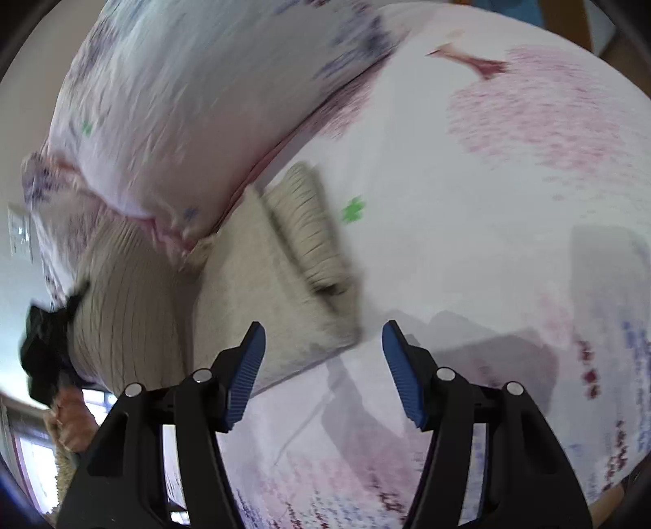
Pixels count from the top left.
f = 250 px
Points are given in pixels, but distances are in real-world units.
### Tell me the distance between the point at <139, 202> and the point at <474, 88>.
41.9 cm.

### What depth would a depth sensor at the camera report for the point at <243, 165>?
29.1 cm.

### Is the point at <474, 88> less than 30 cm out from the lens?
Yep.

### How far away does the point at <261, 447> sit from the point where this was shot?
20.6 cm.

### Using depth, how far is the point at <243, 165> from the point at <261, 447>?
33.4 cm.

